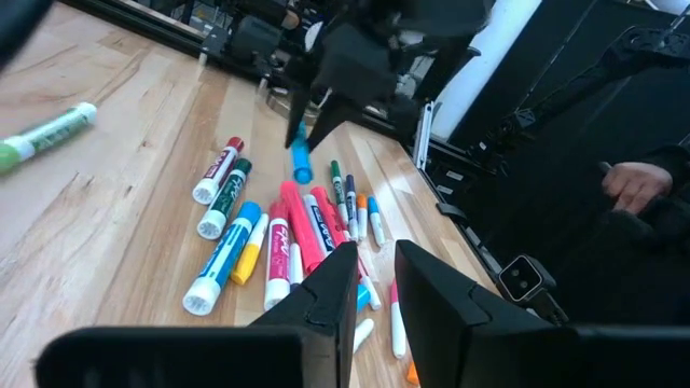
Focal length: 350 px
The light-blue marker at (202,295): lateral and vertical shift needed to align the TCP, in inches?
3.9 left; 2.9 down
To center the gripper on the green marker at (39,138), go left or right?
left
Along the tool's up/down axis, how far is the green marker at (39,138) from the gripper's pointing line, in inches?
0.3 up
